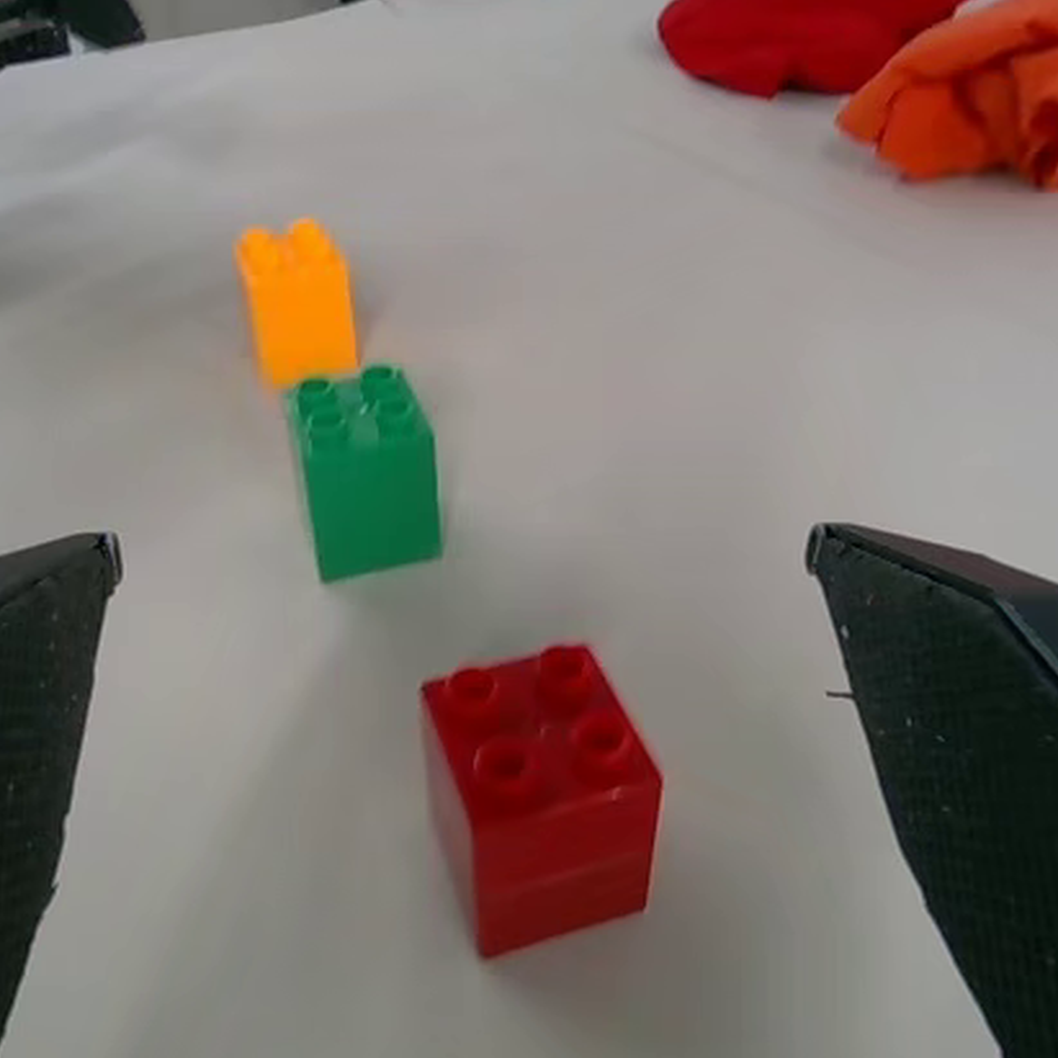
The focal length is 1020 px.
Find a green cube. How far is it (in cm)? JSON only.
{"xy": [361, 431], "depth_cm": 23.4}
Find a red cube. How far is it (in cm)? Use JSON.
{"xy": [544, 778], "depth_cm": 15.2}
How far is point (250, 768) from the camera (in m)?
0.204
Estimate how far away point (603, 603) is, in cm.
23.4
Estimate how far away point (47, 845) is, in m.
0.081
